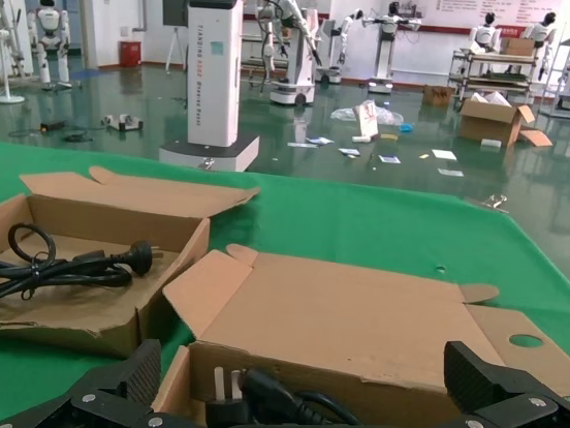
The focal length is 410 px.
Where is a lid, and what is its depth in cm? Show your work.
Location: (181, 200)
Edges: (20, 176), (236, 205)
Size in pixels = √((236 - 20)² + (205 - 176)²) = 218 px
Actual size ≈ 30.8 cm
Distance = focal length · actual size / size in pixels = 410 · 30.8 / 218 = 57.9 cm
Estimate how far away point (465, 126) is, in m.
4.639
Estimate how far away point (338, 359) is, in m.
0.291
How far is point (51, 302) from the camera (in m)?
0.404
